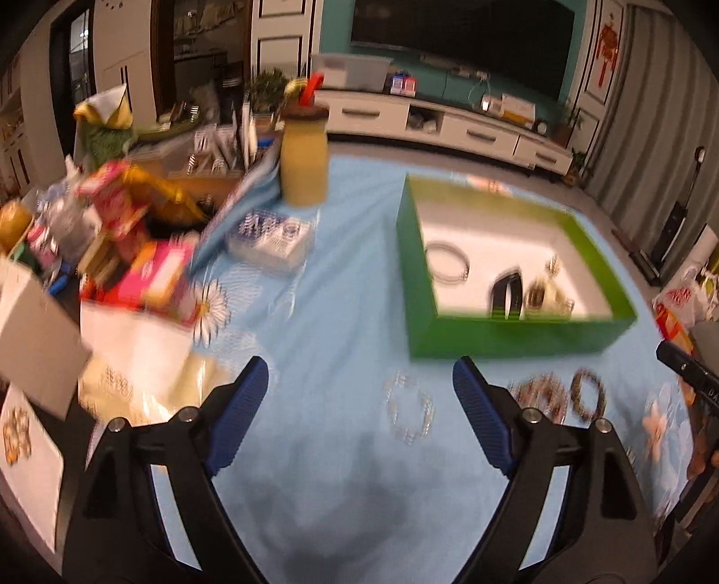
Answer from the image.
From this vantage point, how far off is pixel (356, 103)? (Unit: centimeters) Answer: Estimated at 144.7 cm.
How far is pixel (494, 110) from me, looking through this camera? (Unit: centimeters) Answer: Estimated at 161.0 cm.
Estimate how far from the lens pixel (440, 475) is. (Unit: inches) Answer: Its depth is about 6.5 in.
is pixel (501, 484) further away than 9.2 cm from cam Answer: yes
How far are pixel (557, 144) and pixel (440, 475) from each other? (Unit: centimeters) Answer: It's about 254.7 cm.
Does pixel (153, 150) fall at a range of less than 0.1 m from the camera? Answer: no
